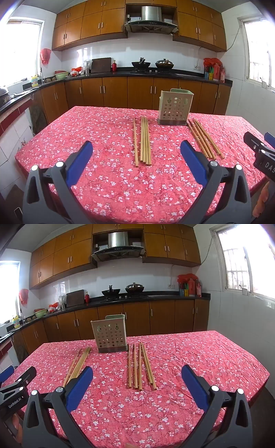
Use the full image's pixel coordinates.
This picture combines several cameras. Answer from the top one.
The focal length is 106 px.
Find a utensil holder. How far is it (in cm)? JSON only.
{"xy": [174, 109], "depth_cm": 40.6}
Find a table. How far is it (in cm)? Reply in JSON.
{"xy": [77, 137], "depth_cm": 32.8}
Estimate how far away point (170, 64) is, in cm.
152.8
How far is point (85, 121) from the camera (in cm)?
44.2
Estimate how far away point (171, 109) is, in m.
0.406
